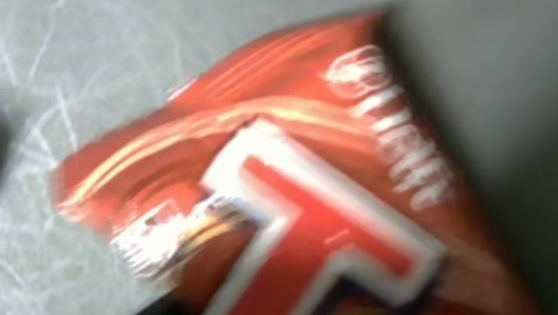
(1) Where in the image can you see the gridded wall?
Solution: No gridded wall in view
(2) In the actual world, the spot at pixel (393,241) is how far from the red bag seen at (329,241)?
Solution: 1 cm
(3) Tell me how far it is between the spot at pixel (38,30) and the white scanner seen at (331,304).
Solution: White scanner not found
